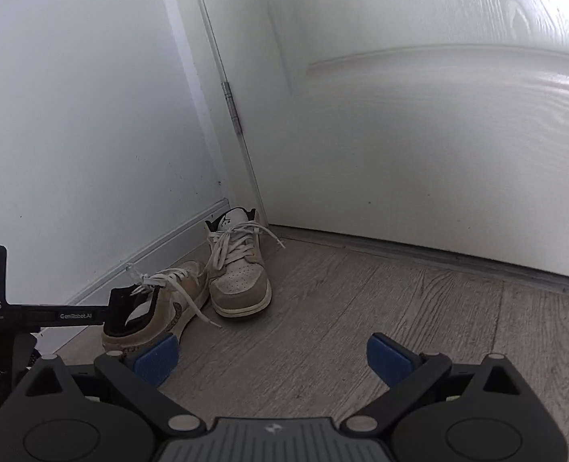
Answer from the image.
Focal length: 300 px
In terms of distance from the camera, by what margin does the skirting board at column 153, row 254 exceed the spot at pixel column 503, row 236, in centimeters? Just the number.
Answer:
23.3
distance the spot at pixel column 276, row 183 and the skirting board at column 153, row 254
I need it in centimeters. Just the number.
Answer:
28.1
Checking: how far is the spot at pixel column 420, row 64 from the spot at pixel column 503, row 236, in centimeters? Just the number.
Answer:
24.7
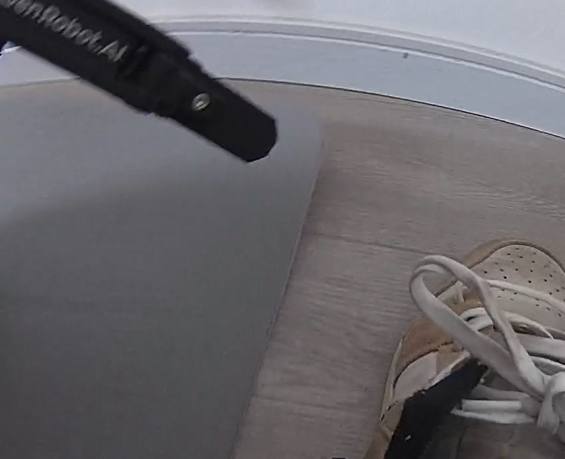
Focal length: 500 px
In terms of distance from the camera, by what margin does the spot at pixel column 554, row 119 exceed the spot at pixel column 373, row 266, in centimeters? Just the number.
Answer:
10.3
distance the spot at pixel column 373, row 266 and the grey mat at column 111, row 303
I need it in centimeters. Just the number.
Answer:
15.9
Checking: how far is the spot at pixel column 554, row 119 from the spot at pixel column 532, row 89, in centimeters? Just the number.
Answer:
3.9
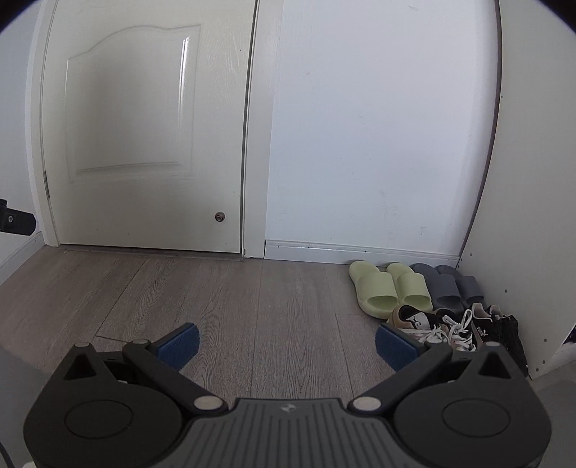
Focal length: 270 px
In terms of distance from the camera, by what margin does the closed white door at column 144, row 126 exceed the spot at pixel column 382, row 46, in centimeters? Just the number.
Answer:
9.3
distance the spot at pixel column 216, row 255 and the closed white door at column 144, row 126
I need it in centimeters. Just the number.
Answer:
47.6
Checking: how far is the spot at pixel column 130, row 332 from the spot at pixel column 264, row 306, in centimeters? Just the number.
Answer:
34.7
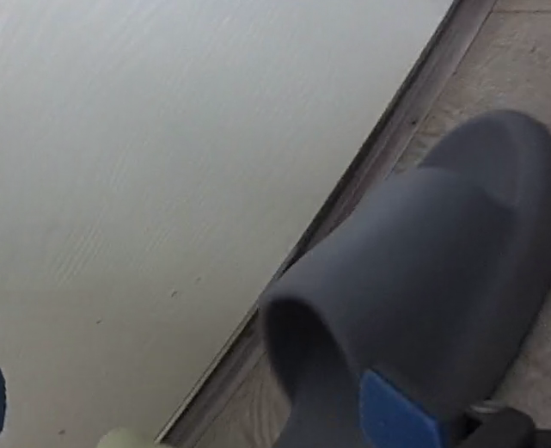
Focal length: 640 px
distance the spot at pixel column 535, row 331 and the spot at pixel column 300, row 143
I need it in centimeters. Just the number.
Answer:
21.2
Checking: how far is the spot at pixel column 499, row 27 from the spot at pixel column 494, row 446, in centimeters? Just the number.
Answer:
34.5
